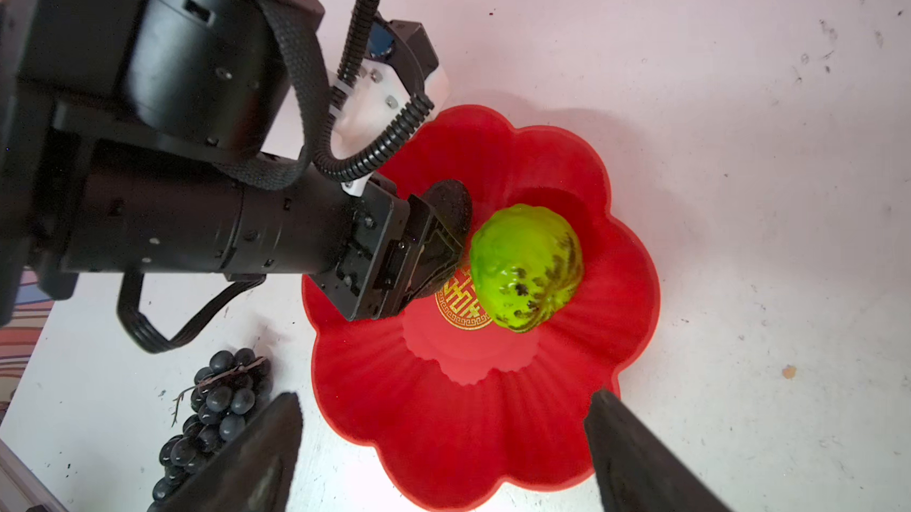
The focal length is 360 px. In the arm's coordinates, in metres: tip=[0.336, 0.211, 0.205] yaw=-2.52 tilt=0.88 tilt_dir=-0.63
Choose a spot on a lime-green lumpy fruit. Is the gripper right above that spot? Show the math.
Lime-green lumpy fruit: pixel (525, 266)
Going straight down, the gripper lands at: (533, 369)
Gap right in the picture ≈ 0.010 m (as if seen from straight overhead; perspective puts the point's pixel left of the landing spot)
Gap up in the picture ≈ 0.057 m
Picture right, in the arm's axes = (cos(yaw), sin(yaw)) = (cos(-2.52), sin(-2.52)) = (-0.813, -0.582)
Picture up, in the arm's axes = (-sin(yaw), cos(yaw)) = (0.582, -0.813)
Move = gap right × picture right + gap up × picture up = 0.010 × (-0.813, -0.582) + 0.057 × (0.582, -0.813) = (0.025, -0.052) m
Target = tip + move = (0.336, 0.211) + (0.025, -0.052) = (0.361, 0.159) m
Length of the move = √(0.025² + (-0.052)²) = 0.058 m
Lined up (within 0.02 m)? 0.058 ≥ 0.02, so no
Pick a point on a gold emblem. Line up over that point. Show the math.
Gold emblem: pixel (459, 309)
Going straight down, the gripper lands at: (533, 369)
Gap right in the picture ≈ -0.056 m
Gap up in the picture ≈ 0.042 m
Picture right, in the arm's axes = (cos(yaw), sin(yaw)) = (cos(-2.52), sin(-2.52)) = (-0.813, -0.582)
Picture up, in the arm's axes = (-sin(yaw), cos(yaw)) = (0.582, -0.813)
Move = gap right × picture right + gap up × picture up = -0.056 × (-0.813, -0.582) + 0.042 × (0.582, -0.813) = (0.070, -0.002) m
Target = tip + move = (0.336, 0.211) + (0.070, -0.002) = (0.406, 0.209) m
Length of the move = √(0.070² + (-0.002)²) = 0.070 m
Lined up already (within 0.02 m)? 0.070 ≥ 0.02, so no
